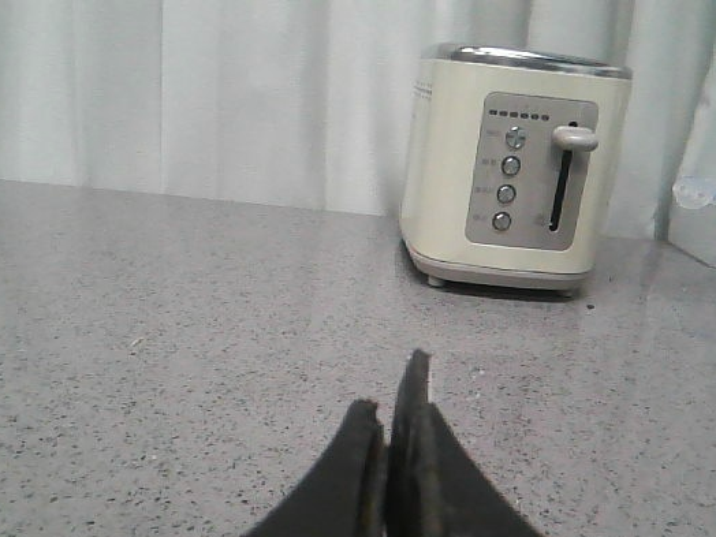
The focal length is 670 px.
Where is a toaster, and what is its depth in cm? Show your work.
Location: (515, 144)
Endpoints: (500, 285), (526, 51)
Span in pixels = √((526 - 500)² + (285 - 51)²) = 235 px
Real span ≈ 16.8 cm
Depth = focal length × real span / span in pixels = 670 × 16.8 / 235 = 47.9 cm
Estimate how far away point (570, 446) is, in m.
0.325
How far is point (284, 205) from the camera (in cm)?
76.1
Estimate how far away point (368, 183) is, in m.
0.758
